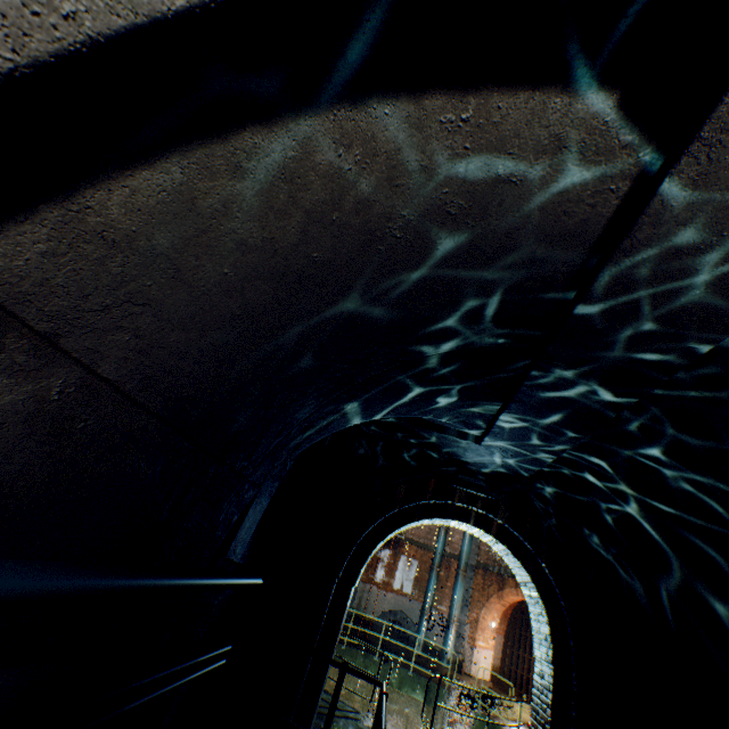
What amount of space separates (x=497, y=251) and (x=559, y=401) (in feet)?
5.91

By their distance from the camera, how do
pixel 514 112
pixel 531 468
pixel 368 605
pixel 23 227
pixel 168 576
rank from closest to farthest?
pixel 23 227 < pixel 514 112 < pixel 168 576 < pixel 531 468 < pixel 368 605

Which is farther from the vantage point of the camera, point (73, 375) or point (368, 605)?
point (368, 605)

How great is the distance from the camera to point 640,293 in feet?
6.64

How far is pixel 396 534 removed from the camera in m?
18.9

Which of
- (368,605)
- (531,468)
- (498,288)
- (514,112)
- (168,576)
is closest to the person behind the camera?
(514,112)

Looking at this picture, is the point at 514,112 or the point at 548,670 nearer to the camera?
the point at 514,112

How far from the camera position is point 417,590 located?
61.2 ft

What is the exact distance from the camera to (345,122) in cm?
124

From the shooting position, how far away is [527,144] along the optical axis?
1520 mm

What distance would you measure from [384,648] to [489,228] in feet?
65.0

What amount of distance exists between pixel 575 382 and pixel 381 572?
1943 cm

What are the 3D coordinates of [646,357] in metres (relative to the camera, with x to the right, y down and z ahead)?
(1.87, -0.05, 2.42)

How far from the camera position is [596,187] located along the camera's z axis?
1.71 meters

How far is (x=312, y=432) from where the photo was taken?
9.64ft

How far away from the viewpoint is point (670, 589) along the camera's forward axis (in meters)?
4.01

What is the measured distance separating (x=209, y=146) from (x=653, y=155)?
1779mm

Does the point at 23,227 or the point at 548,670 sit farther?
the point at 548,670

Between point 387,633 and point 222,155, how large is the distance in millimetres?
21650

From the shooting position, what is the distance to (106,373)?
1.23 metres

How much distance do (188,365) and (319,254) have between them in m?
0.73

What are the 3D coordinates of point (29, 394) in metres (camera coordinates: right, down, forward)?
(-0.96, 0.09, 1.05)

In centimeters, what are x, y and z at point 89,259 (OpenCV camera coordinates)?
(-76, -29, 101)
